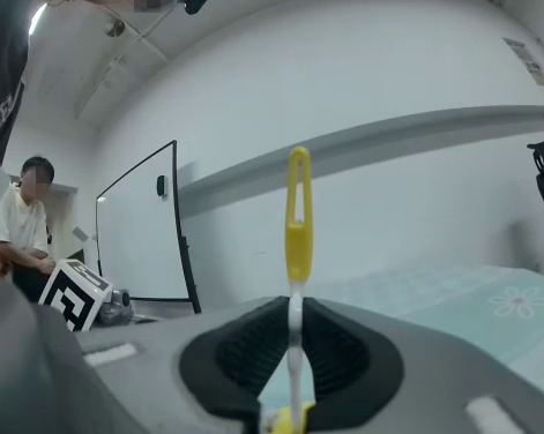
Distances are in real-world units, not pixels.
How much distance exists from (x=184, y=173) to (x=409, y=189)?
4.526 feet

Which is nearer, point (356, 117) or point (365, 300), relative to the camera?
point (365, 300)

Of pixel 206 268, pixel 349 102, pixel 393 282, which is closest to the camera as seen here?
pixel 393 282

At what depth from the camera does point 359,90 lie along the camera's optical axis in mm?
728

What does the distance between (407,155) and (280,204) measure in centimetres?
80.1

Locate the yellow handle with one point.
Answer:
(299, 218)

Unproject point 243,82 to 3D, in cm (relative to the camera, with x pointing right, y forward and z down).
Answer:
(-21.9, 99.7, -89.9)

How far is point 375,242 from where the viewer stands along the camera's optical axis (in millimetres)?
822

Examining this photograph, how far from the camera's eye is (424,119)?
2.164 ft

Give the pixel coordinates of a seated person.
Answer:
[25, 225]

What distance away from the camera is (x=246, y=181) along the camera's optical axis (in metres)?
1.111

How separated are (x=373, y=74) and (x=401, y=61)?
0.233 meters

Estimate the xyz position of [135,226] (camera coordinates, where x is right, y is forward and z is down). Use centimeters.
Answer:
(-92.4, 105.1, 7.3)

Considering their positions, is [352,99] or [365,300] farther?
[352,99]

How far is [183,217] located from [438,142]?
1811 millimetres

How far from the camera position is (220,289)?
45.65 inches

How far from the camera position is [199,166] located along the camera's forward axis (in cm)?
105.6

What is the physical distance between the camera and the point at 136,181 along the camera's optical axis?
108.0cm

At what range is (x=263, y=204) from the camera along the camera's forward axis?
41.79 inches
